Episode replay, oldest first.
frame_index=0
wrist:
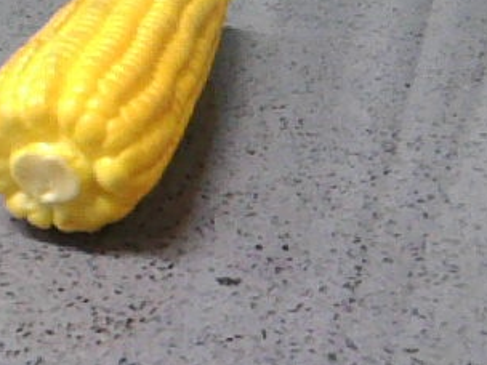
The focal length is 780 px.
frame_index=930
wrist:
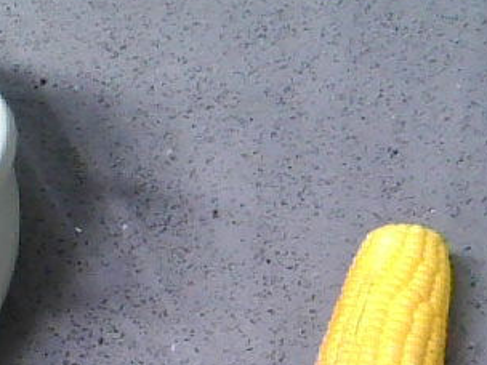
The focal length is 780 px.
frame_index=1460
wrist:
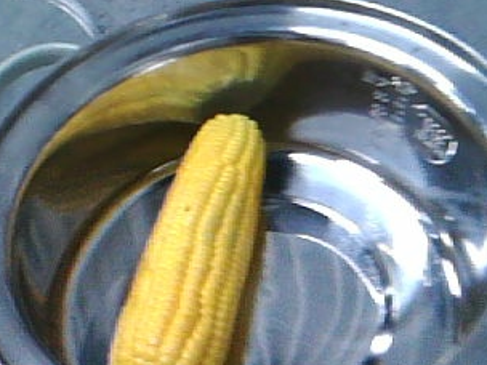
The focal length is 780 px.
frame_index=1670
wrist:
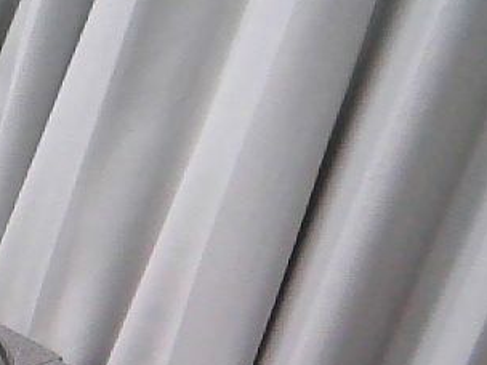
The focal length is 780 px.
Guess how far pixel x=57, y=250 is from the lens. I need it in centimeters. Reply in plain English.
It's roughly 83.5 cm from the lens.

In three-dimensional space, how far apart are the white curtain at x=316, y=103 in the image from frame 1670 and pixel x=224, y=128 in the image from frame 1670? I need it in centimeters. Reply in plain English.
approx 9.1 cm

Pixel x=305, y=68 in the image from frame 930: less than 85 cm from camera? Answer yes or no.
yes

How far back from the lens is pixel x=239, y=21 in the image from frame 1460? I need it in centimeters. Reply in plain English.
Depth: 39.5 cm.

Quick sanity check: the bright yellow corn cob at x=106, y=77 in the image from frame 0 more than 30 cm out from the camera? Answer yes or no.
no

